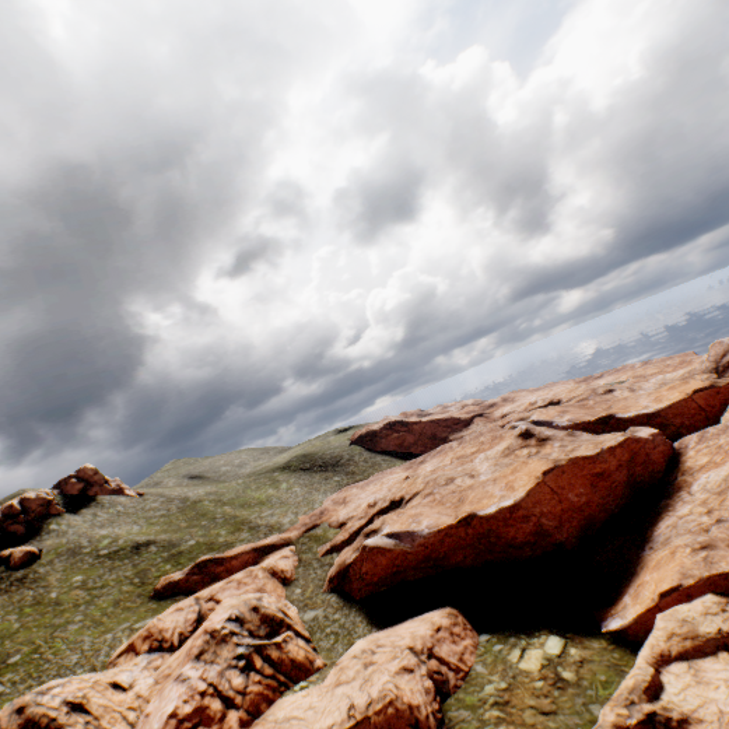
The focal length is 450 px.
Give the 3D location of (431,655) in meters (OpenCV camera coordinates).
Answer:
(5.02, 22.48, 34.47)

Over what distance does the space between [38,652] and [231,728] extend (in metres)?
27.8

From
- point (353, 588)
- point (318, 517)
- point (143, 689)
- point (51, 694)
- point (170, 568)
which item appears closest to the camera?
point (51, 694)

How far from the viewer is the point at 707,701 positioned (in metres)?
25.8

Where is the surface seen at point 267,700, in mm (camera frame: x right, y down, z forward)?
(-7261, 25018, 32573)

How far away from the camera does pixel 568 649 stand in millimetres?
35085

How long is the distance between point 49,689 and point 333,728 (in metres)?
21.3

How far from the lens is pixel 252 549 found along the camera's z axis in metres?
56.3

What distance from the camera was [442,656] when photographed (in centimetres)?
3476

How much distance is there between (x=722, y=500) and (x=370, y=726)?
116 feet

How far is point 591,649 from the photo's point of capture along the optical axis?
34701 millimetres

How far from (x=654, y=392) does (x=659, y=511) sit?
3065 centimetres

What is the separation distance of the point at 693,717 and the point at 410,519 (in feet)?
87.1

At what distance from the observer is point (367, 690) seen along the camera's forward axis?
30204 millimetres

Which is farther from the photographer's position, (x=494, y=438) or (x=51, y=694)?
(x=494, y=438)

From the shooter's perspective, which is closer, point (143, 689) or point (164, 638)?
point (143, 689)

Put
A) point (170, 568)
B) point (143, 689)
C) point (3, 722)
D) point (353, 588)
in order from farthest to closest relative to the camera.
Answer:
point (170, 568), point (353, 588), point (143, 689), point (3, 722)

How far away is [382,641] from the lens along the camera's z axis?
35.7m

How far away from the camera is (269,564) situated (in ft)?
172

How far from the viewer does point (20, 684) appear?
3933cm

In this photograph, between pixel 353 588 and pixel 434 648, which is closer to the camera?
pixel 434 648

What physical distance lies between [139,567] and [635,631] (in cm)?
5675

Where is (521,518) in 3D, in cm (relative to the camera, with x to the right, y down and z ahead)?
(1522, 1534, 4480)
